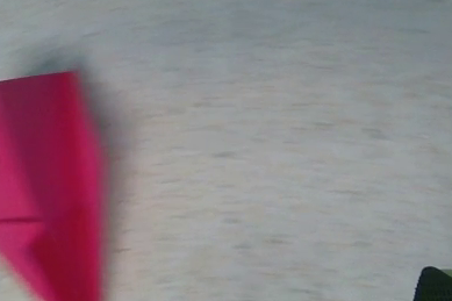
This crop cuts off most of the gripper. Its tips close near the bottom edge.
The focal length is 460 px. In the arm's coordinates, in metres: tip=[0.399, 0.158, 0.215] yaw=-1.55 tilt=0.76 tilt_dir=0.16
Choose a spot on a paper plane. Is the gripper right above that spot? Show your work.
Paper plane: pixel (38, 194)
Going straight down, the gripper lands at: (242, 272)
Offset right in the picture ≈ -0.123 m
Offset up in the picture ≈ 0.048 m
Picture right, in the arm's axes = (cos(yaw), sin(yaw)) = (cos(-1.55), sin(-1.55)) = (0.021, -1.000)
Picture up, in the arm's axes = (-sin(yaw), cos(yaw)) = (1.000, 0.021)
Move = offset right * picture right + offset up * picture up = -0.123 * (0.021, -1.000) + 0.048 * (1.000, 0.021) = (0.045, 0.124) m
New position = tip + move = (0.399, 0.158) + (0.045, 0.124) = (0.444, 0.282) m
Length of the move = sqrt(0.045^2 + 0.124^2) = 0.132 m
Lined up (within 0.02 m)? 0.132 >= 0.02, so no
